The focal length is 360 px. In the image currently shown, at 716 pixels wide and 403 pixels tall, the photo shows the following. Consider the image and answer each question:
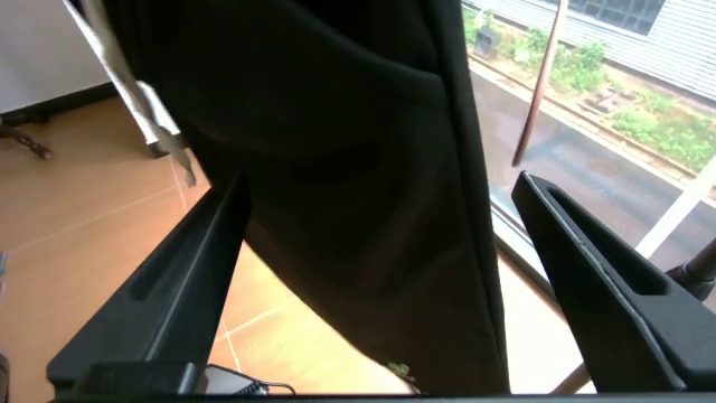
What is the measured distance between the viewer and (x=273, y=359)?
1.077m

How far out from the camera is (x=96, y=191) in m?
1.519

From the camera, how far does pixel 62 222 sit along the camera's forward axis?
1408mm

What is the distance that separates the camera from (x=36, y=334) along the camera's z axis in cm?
109.1

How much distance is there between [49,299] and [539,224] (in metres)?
1.529

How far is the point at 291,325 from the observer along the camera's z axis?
1.154 metres

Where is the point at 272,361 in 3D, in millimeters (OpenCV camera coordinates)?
(-244, 477, 1078)

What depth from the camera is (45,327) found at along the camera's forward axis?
1.103 meters

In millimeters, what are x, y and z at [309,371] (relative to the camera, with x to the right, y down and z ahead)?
(-130, 492, 1047)

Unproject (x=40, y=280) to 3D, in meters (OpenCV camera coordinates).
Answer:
(-1.079, 0.270, 1.227)

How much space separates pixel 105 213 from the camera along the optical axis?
1.428 metres

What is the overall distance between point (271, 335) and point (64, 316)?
65.8cm

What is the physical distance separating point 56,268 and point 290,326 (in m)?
0.872

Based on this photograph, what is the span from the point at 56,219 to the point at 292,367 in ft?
3.759

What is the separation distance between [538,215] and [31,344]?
1.460 m

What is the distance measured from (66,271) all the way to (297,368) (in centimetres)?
89.4

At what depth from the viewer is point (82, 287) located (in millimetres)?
1197

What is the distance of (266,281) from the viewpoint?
4.180ft
